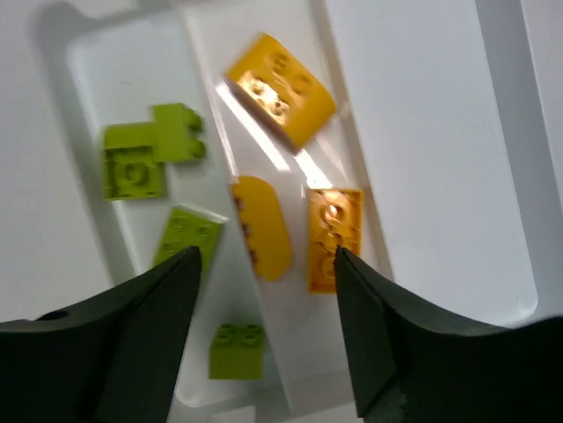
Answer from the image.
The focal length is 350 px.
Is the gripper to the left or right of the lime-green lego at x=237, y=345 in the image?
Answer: right
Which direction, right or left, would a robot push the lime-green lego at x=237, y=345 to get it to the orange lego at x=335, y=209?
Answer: right
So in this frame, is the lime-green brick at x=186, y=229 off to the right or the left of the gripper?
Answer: left
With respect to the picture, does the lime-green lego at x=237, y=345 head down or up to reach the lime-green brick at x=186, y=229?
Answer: up
